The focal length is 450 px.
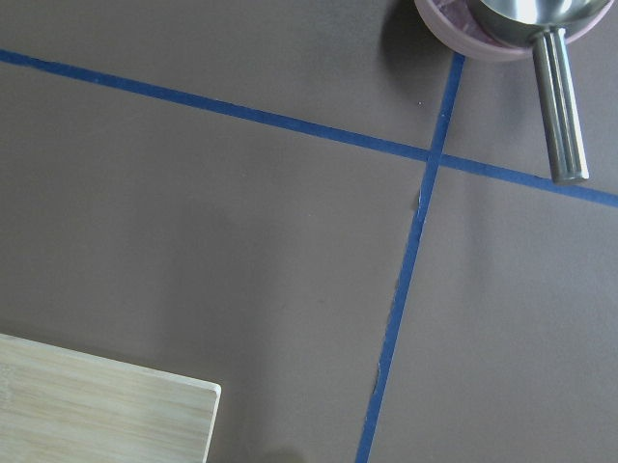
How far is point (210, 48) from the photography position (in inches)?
14.74

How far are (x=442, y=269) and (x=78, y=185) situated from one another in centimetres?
31.3

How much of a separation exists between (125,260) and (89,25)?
200 millimetres

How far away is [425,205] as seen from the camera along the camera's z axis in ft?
1.23

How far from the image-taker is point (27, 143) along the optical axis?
1.223ft

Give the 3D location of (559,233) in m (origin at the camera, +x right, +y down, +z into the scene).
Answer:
(0.210, 0.003, 0.376)

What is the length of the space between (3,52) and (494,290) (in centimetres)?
45.9

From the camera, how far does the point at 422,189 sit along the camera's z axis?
1.230 feet

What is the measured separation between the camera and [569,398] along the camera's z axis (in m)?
0.38

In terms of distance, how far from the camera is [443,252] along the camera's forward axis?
0.38 metres

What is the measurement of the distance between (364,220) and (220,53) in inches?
7.28

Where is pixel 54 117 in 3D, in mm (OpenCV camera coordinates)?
(-214, -95, 373)

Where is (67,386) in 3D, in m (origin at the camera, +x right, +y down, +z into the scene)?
(-0.195, 0.126, 0.358)

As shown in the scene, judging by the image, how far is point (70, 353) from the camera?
362 mm

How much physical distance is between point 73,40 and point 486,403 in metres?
0.46

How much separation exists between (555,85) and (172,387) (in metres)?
0.35

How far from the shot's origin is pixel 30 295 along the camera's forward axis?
1.219 ft

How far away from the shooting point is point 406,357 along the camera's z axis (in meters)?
0.37
